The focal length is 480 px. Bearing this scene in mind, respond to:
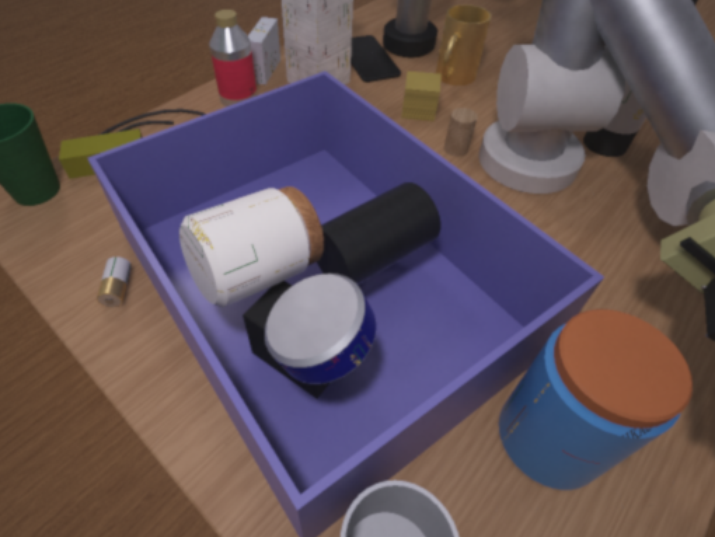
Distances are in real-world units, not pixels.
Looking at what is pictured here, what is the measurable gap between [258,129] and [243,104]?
0.044m

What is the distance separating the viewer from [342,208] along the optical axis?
24.11 inches

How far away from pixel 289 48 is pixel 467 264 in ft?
1.510

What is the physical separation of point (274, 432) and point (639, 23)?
522 millimetres

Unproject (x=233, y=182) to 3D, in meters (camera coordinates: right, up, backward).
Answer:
(-0.164, 0.112, -0.616)

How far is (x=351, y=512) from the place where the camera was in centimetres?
32.4

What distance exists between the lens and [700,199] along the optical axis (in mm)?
480

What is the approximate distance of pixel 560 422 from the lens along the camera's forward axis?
34.8 cm

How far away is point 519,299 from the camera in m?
0.500

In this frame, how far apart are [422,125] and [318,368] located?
0.500 metres

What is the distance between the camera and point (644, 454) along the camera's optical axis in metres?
0.445

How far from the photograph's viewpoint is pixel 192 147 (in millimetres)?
541

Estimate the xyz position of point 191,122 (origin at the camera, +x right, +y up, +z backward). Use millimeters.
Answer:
(-186, 163, -520)

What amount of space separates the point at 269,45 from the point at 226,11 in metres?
0.118

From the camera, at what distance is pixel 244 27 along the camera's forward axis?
8.371 ft

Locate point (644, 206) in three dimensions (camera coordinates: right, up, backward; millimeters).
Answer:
(366, 80, -643)

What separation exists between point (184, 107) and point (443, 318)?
530mm

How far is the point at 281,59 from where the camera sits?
2.769 ft
